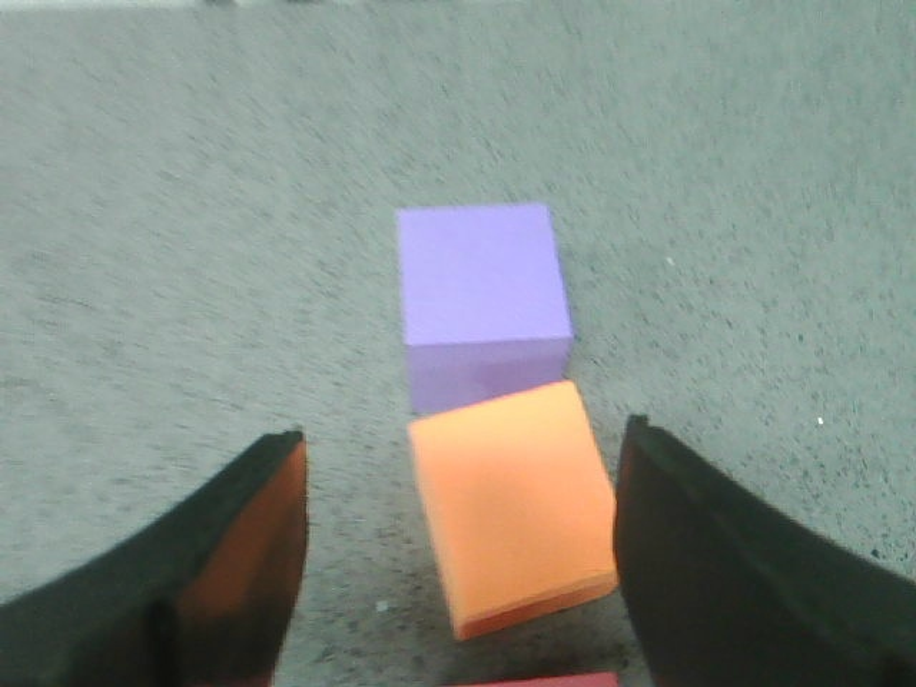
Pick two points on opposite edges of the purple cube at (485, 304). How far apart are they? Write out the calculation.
True size ≈ 6.1 cm
Edges: (402, 312), (566, 298)
Apparent size = √((566 - 402)² + (312 - 298)²) = 165 px
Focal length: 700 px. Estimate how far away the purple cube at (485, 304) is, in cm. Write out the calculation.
Depth = focal length · true size / apparent size = 700 · 6.1 / 165 = 25.9 cm
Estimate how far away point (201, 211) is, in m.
0.354
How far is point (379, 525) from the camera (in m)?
0.274
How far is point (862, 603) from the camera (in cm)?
6.8
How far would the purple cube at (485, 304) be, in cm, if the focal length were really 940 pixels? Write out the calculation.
Depth = focal length · true size / apparent size = 940 · 6.1 / 165 = 34.8 cm
